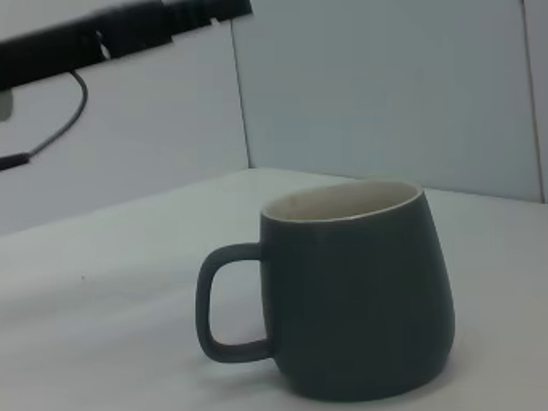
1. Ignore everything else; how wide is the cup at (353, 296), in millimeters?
I'd say 131 millimeters.
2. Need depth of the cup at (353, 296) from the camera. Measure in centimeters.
It's 45.9 centimeters away.
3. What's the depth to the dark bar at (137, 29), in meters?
Depth: 0.527 meters.
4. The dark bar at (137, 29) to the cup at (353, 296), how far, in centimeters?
About 18.7 centimeters.
